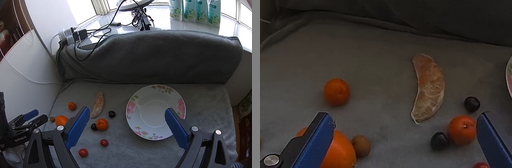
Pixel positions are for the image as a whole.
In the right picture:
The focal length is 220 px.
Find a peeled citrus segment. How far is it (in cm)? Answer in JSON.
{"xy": [429, 90], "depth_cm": 30.4}
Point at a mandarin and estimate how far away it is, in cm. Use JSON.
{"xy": [461, 130], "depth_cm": 25.8}
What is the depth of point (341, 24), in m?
0.40
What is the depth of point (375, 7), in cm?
37.4
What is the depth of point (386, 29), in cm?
40.7
